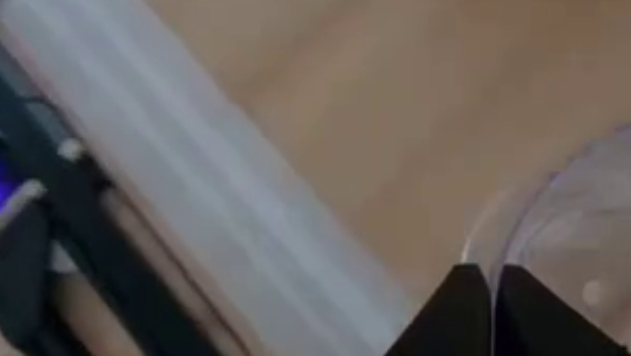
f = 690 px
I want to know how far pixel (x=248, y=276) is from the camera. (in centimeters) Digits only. 22
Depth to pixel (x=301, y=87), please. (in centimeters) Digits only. 22
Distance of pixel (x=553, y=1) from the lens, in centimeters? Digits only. 20
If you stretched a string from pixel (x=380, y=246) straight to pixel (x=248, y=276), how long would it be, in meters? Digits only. 0.04
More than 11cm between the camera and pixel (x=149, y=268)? Yes.
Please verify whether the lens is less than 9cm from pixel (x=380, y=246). No.
